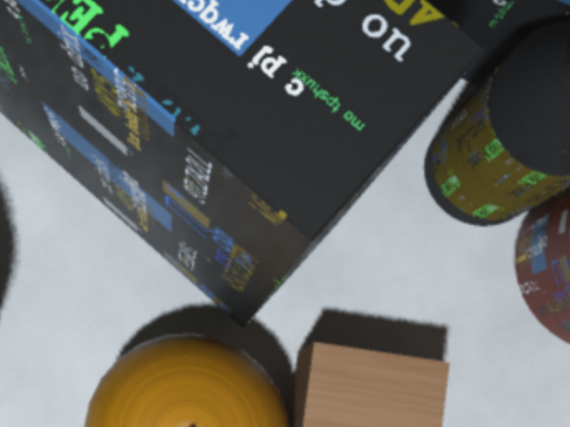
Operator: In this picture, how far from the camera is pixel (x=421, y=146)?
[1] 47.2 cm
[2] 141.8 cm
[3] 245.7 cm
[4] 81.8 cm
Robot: [1] 47.2 cm
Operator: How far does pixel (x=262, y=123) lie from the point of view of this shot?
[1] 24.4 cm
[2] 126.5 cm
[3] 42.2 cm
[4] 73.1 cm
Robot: [1] 24.4 cm
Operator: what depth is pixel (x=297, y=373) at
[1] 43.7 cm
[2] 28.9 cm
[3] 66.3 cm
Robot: [1] 43.7 cm
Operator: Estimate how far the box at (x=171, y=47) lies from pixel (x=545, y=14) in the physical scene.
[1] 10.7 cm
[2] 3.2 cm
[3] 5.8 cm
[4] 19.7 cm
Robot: [4] 19.7 cm
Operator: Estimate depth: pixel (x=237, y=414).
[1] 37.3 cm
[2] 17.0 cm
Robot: [1] 37.3 cm
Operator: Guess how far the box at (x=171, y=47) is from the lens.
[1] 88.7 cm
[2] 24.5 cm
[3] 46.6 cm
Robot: [2] 24.5 cm
